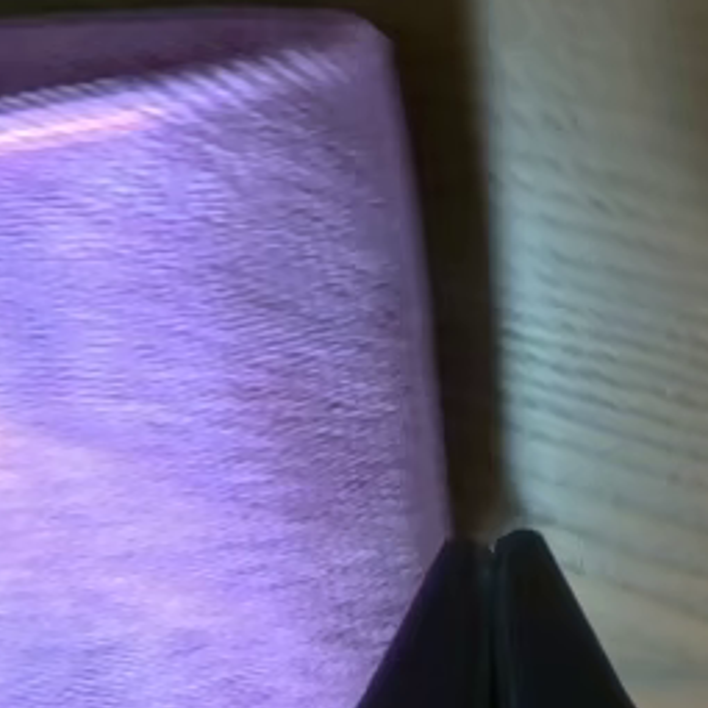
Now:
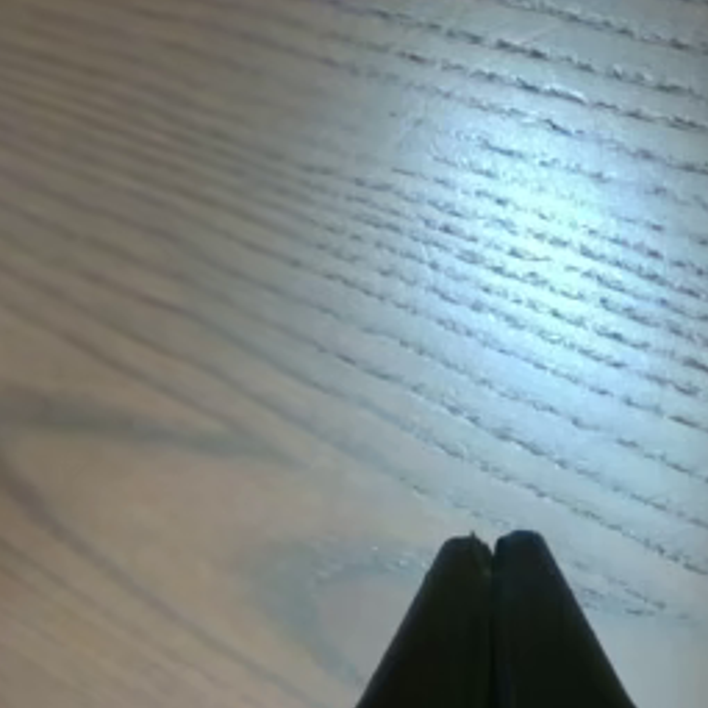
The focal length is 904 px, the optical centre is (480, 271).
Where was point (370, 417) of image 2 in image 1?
hidden
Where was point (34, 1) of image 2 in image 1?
hidden
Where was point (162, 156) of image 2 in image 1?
hidden
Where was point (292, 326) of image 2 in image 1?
hidden
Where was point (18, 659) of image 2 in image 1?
out of view
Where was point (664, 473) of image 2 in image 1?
[707, 539]
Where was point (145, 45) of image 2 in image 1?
hidden
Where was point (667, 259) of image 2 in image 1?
out of view
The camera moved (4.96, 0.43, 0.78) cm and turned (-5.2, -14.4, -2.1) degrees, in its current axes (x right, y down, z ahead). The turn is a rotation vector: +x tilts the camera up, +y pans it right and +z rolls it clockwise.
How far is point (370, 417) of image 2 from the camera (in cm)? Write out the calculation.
In image 1: hidden, so can't triangulate
Estimated depth ≈ 16.6 cm
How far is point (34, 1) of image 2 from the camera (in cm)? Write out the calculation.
In image 1: hidden, so can't triangulate
Estimated depth ≈ 15.7 cm
